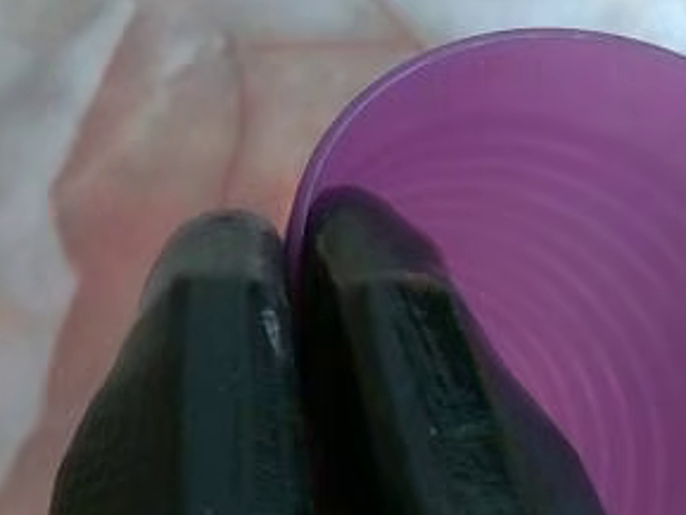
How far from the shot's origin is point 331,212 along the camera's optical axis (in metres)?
0.09

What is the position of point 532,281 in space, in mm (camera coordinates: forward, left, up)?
(135, -25, -3)

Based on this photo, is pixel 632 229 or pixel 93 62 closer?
pixel 632 229

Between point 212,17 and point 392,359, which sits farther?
point 212,17

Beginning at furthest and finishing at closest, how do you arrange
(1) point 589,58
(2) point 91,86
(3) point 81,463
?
1. (2) point 91,86
2. (1) point 589,58
3. (3) point 81,463

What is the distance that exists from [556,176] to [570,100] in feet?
0.03

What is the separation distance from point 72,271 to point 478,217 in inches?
3.83

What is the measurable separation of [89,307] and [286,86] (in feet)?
0.23

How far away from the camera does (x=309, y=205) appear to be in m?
0.10

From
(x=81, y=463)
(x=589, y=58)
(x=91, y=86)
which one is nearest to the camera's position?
(x=81, y=463)

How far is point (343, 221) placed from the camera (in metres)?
0.09

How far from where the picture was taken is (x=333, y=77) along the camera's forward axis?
224 millimetres

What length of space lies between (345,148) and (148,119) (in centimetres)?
11.0

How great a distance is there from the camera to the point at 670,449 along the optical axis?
0.13 meters

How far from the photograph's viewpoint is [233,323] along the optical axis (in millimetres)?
67

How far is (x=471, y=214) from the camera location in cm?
13.1

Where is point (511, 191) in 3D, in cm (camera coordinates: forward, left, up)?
(13.1, -2.2, 0.9)

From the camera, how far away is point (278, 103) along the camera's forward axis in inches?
8.63

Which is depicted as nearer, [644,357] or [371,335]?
[371,335]

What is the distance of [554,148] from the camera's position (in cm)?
12.9

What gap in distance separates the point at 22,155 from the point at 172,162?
0.03m

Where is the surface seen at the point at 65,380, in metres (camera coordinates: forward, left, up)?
(0.186, 0.054, -0.024)

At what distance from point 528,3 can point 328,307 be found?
0.19 metres
